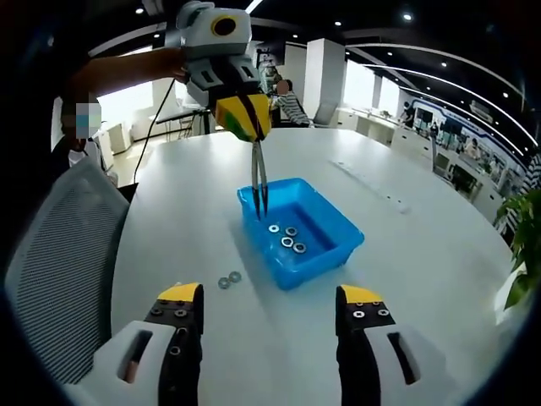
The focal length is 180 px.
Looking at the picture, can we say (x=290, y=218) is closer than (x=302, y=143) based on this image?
Yes

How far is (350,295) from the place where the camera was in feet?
0.399

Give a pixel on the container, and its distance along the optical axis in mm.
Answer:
(288,239), 264 mm

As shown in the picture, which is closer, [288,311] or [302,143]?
[288,311]

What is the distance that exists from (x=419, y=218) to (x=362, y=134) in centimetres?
310.3

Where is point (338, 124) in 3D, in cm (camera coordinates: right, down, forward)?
(140.8, -173.6, 329.4)

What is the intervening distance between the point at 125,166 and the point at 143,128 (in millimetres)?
1625

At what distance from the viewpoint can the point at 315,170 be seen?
0.473 meters

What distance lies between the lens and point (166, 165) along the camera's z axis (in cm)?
47.4

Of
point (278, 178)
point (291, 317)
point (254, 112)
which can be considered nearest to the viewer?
point (254, 112)

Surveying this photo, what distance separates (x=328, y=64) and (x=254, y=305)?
464.7 cm

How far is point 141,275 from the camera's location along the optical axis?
0.617ft

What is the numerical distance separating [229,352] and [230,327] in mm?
29

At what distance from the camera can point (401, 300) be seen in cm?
17.4

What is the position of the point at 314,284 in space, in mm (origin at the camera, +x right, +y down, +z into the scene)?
(55, 98, 207)

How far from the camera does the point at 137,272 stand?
19.0 centimetres

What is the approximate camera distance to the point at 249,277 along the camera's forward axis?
213 millimetres

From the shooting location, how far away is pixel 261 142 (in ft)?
2.144
